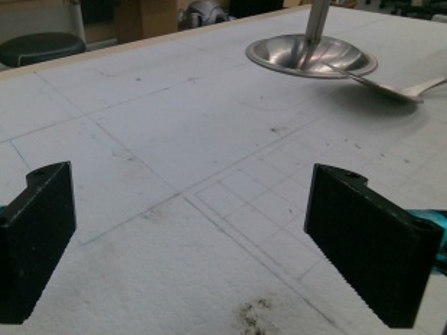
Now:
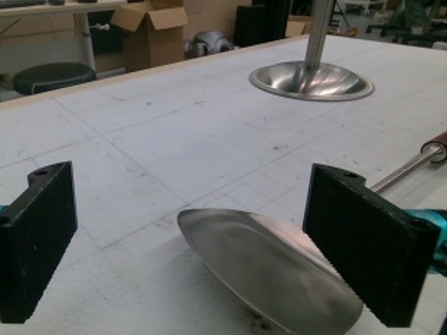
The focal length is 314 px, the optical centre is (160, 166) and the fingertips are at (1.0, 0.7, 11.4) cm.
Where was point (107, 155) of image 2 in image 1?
[92, 137]
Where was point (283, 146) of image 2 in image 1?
[281, 128]
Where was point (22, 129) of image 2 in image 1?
[0, 107]
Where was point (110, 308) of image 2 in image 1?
[91, 313]
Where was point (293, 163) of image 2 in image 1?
[292, 148]
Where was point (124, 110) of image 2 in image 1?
[112, 86]
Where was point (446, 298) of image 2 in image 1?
out of view
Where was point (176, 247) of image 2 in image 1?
[165, 243]
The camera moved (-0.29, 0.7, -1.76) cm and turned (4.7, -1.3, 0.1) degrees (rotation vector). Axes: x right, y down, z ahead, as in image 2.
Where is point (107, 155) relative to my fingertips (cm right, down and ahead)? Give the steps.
In image 1: (92, 137)
Lens distortion: small
Corrected for the turn = (92, 137) rotated by (-4.7, 1.3, -0.1) degrees = (100, 163)
Parallax in y = 163 − 155 = 8 px, too small to triangulate
Estimated depth ≈ 26.2 cm
Right of the camera = (x − centre x) × depth ÷ focal length = (107 − 160) × 26.2 ÷ 314 = -4.4 cm
Down from the camera = (y − centre y) × depth ÷ focal length = (155 − 166) × 26.2 ÷ 314 = -0.9 cm
Offset = (right, down, depth) − fingertips = (-4.4, -0.9, 26.2) − (1.0, 0.7, 11.4) = (-5.4, -1.6, 14.8) cm
Between the fingers? no
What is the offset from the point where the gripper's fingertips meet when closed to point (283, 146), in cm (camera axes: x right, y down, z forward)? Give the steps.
In image 1: (281, 128)
Lens distortion: small
Corrected for the turn = (281, 128) rotated by (-4.7, 1.3, -0.1) degrees = (288, 153)
Parallax in y = 153 − 146 = 7 px, too small to triangulate
Estimated depth ≈ 26.4 cm
Right of the camera = (x − centre x) × depth ÷ focal length = (283 − 160) × 26.4 ÷ 314 = 10.3 cm
Down from the camera = (y − centre y) × depth ÷ focal length = (146 − 166) × 26.4 ÷ 314 = -1.7 cm
Offset = (right, down, depth) − fingertips = (10.3, -1.7, 26.4) − (1.0, 0.7, 11.4) = (9.3, -2.4, 15.0) cm
Between the fingers? no
